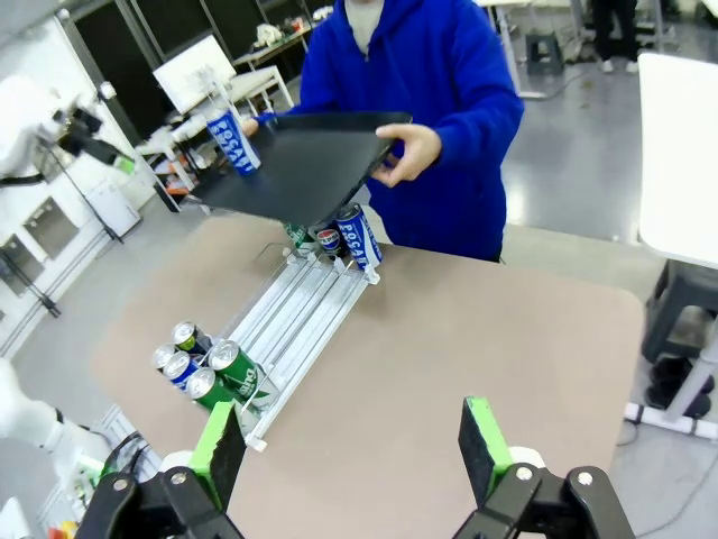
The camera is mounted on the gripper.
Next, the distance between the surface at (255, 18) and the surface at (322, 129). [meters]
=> roughly 5.20 m
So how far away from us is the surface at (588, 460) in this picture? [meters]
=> roughly 0.42 m
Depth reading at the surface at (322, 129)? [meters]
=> roughly 0.72 m
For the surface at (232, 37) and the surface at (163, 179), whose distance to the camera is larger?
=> the surface at (232, 37)
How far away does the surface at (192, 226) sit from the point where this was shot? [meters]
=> roughly 3.32 m
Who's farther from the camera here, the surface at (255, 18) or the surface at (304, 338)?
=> the surface at (255, 18)
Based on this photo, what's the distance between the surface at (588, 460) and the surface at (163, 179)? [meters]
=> roughly 4.14 m
